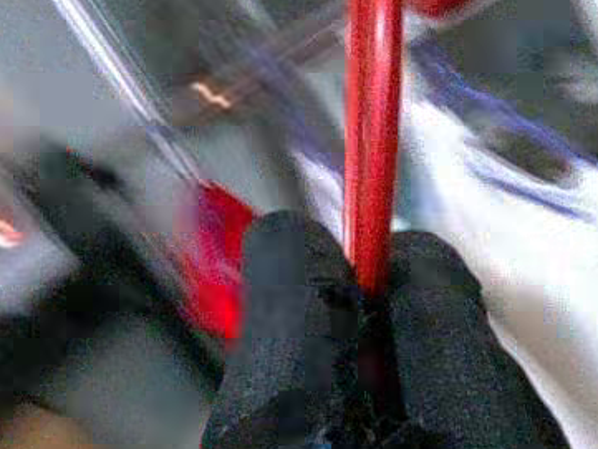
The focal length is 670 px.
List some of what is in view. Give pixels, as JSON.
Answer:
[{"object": "thin red plastic hanger", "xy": [375, 57]}]

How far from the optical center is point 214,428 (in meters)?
0.07

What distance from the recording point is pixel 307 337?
6.7 cm

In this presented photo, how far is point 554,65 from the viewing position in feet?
2.85

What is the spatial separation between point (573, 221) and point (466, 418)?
0.38 m

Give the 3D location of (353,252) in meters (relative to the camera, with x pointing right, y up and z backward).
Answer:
(0.008, -0.004, -0.098)

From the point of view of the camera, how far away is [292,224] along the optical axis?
0.09m

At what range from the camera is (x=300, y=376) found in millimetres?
63

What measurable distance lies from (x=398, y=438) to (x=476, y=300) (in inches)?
0.91

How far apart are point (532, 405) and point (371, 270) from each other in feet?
0.08

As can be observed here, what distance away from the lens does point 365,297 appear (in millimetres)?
82

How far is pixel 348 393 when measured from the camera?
63 millimetres

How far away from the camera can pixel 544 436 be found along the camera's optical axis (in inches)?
2.48

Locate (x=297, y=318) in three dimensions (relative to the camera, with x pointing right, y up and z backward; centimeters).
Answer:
(0.0, -1.0, -7.0)
